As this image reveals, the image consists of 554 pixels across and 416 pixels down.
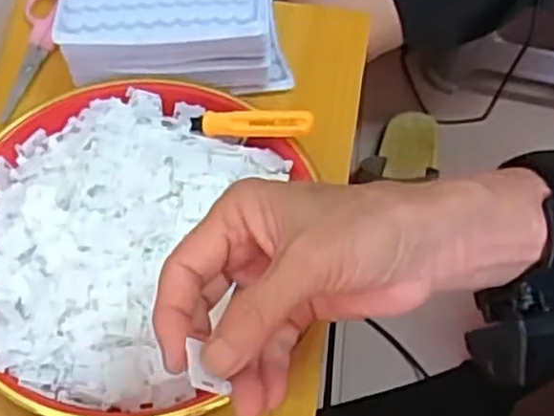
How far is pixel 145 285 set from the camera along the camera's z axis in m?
0.395

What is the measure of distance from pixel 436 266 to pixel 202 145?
0.648 ft

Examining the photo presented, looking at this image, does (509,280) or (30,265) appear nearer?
(509,280)

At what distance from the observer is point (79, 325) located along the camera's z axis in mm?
388

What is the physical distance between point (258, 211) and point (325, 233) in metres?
0.031

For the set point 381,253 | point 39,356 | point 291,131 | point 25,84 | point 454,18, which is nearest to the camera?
point 381,253

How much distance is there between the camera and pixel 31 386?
0.378m

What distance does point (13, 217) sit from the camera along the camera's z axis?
0.428 m

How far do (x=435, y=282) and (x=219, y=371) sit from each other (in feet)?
0.313

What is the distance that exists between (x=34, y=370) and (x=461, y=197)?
23.6cm

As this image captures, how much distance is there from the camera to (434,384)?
0.515m

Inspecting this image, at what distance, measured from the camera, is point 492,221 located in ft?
0.978

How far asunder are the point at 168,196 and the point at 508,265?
196 millimetres

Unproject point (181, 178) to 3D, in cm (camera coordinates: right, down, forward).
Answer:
(-5.6, -1.6, 42.7)

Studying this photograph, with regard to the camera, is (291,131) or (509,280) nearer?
(509,280)

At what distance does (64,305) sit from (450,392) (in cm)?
26.9

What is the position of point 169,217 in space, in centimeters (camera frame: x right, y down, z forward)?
(-6.2, 0.6, 42.0)

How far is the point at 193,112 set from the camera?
47.5cm

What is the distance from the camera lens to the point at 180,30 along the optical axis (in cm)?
45.9

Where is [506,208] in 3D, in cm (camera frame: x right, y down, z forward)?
(9.3, 0.1, 30.3)

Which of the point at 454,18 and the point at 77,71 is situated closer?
the point at 77,71

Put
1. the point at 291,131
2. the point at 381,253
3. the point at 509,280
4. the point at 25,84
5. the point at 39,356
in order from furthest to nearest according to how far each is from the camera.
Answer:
the point at 25,84, the point at 291,131, the point at 39,356, the point at 509,280, the point at 381,253

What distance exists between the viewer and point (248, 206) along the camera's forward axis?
29.0 cm
